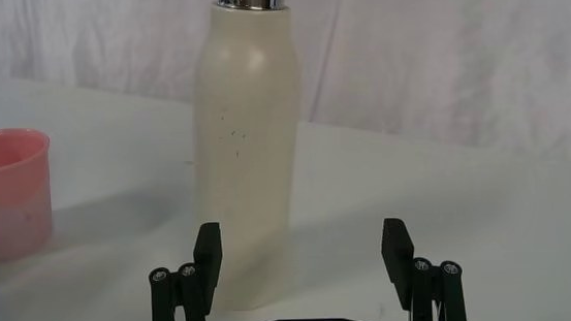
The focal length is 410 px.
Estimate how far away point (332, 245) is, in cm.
34.7
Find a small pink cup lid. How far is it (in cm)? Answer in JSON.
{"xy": [3, 191], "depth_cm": 28.4}
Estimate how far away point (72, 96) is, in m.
0.63
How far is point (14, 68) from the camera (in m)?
0.76
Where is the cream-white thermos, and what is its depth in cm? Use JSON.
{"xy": [247, 147], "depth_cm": 23.4}
